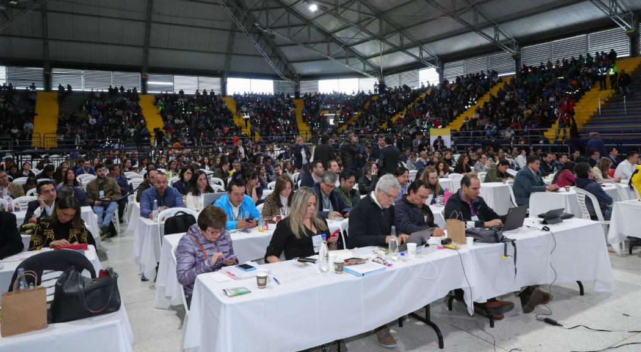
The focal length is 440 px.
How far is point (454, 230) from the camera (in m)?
3.811
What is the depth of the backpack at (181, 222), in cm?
484.0
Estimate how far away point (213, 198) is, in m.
5.785
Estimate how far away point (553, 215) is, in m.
4.566
